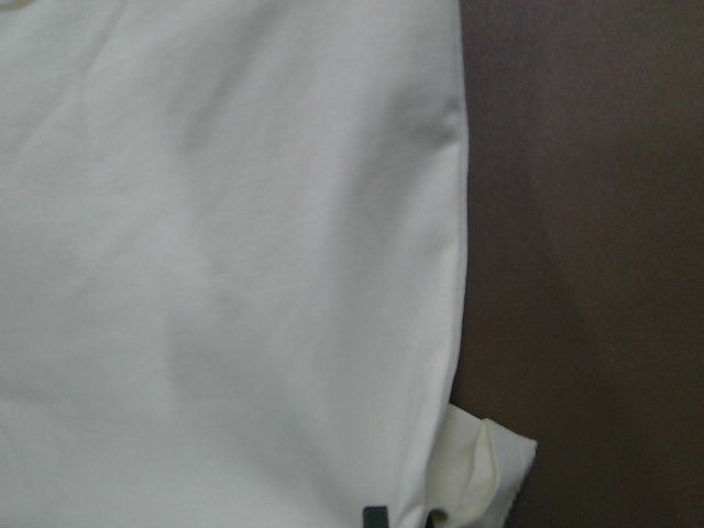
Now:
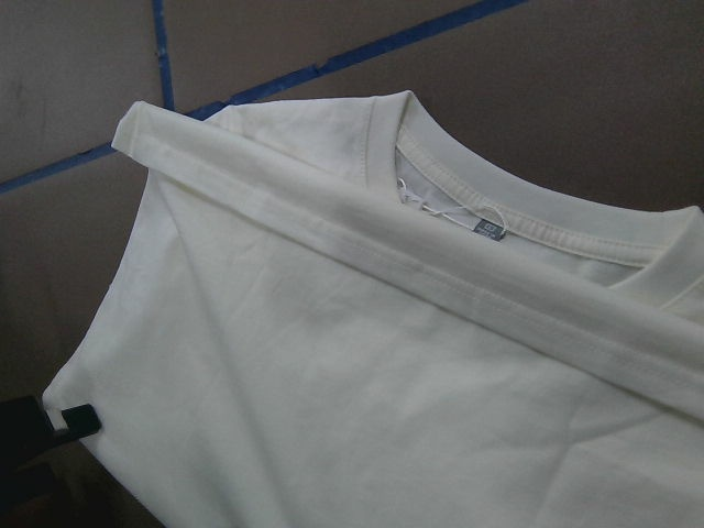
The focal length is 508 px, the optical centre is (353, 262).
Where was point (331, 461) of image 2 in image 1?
out of view
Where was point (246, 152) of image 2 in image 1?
out of view
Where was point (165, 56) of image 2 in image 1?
out of view
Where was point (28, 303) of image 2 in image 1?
out of view
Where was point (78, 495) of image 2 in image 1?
out of view
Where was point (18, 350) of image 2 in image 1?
out of view
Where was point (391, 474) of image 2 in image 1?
out of view
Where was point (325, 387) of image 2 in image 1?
out of view
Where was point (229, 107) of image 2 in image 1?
out of view
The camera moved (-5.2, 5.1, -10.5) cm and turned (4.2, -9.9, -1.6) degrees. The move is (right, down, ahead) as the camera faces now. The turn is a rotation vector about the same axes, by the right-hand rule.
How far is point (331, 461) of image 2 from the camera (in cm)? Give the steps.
Match in image 1: out of view, so can't triangulate
Depth by eye ≈ 31.2 cm
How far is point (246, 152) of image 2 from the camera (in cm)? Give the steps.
Match in image 1: out of view, so can't triangulate
Depth by eye ≈ 34.8 cm
